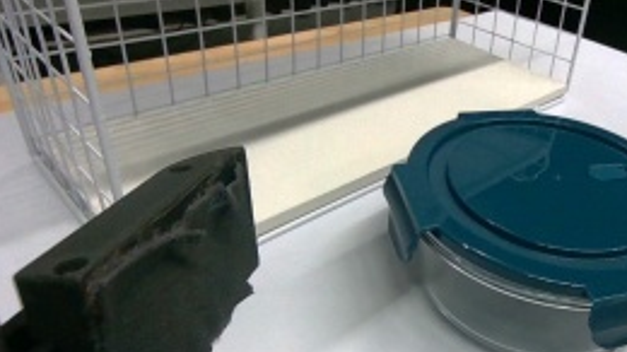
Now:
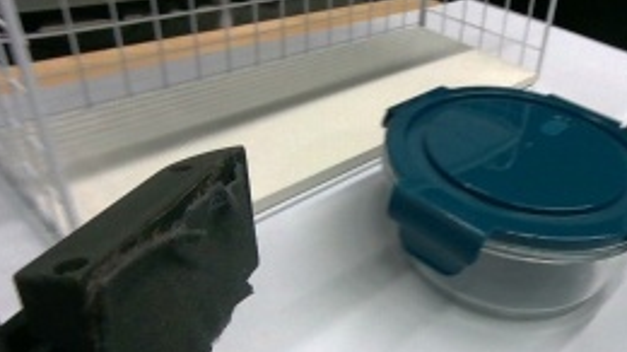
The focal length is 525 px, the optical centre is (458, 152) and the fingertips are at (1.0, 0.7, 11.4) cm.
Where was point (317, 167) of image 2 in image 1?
[346, 177]
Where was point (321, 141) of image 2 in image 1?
[352, 151]
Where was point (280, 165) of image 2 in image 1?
[313, 174]
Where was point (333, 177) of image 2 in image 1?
[361, 188]
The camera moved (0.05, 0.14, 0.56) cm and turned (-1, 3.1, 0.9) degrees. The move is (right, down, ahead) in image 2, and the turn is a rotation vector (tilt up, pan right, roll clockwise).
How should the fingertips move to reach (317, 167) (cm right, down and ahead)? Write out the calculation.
Same point in image 1: (346, 177)
Lens distortion: small
With the camera's turn undone = (346, 177) rotated by (1, -3.1, -0.9) degrees = (316, 170)
Shift in y = 170 - 167 = 3 px, too small to triangulate
Estimated depth: about 32.9 cm
Right of the camera = (x - centre x) * depth / focal length = (317 - 458) * 32.9 / 525 = -8.8 cm
Down from the camera = (y - centre y) * depth / focal length = (167 - 152) * 32.9 / 525 = 0.9 cm
From the fingertips = (right, down, depth) - fingertips = (-8.8, 0.9, 32.9) - (1.0, 0.7, 11.4) = (-9.8, 0.2, 21.5) cm
Would closing now pinch that exact spot? no
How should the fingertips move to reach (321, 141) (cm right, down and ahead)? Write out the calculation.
Same point in image 1: (352, 151)
Lens distortion: small
With the camera's turn undone = (352, 151) rotated by (1, -3.1, -0.9) degrees = (322, 144)
Shift in y = 144 - 141 = 3 px, too small to triangulate
Estimated depth: about 35.7 cm
Right of the camera = (x - centre x) * depth / focal length = (321 - 458) * 35.7 / 525 = -9.3 cm
Down from the camera = (y - centre y) * depth / focal length = (141 - 152) * 35.7 / 525 = -0.7 cm
From the fingertips = (right, down, depth) - fingertips = (-9.3, -0.7, 35.7) - (1.0, 0.7, 11.4) = (-10.3, -1.4, 24.3) cm
Would closing now pinch that exact spot? no
